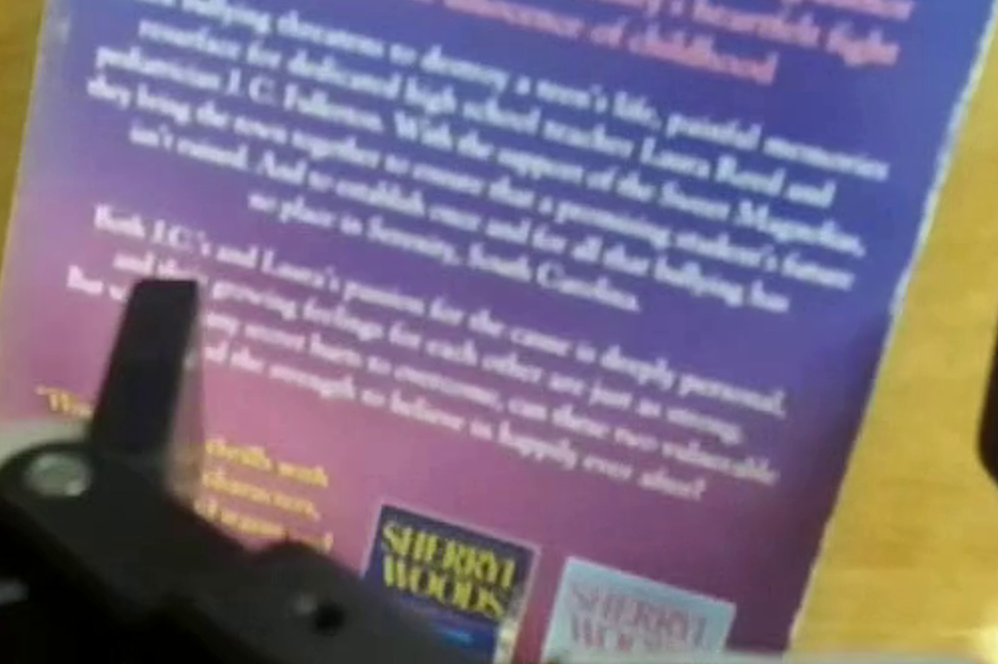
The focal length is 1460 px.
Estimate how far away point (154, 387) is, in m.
0.13
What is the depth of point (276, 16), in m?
0.17
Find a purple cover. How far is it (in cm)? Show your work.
Position in the image: (509, 58)
Opposite edges: (30, 118), (896, 305)
Apparent size = sqrt((896 - 30)^2 + (305 - 118)^2) = 886 px
True size: about 10.2 cm
Depth = focal length * true size / apparent size = 1460 * 10.2 / 886 = 16.8 cm
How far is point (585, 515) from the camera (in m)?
0.17
